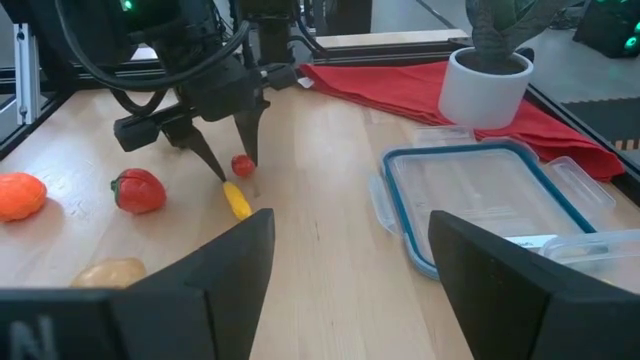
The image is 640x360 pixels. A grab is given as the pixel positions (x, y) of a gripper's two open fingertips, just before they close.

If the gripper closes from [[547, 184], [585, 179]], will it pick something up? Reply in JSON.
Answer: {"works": true}

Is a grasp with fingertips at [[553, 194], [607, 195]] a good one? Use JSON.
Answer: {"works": true}

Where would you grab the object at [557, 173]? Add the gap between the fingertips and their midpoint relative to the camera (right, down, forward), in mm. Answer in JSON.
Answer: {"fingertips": [[548, 199], [628, 201]], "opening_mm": 75, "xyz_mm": [263, 21, 314]}

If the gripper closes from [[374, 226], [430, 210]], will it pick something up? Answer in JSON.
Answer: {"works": true}

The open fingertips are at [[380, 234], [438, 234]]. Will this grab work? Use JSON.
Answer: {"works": true}

